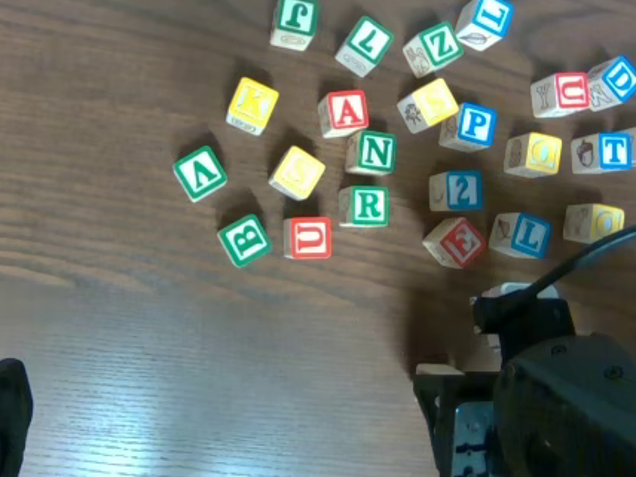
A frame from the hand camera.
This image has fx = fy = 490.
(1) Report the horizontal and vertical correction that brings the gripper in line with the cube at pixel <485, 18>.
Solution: Right: 18.2 centimeters / up: 4.6 centimeters
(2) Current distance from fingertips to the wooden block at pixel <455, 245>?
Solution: Around 32.1 centimeters
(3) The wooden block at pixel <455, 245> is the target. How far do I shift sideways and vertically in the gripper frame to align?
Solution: Right: 15.3 centimeters / down: 11.4 centimeters
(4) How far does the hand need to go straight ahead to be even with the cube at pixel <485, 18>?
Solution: Around 34.9 centimeters
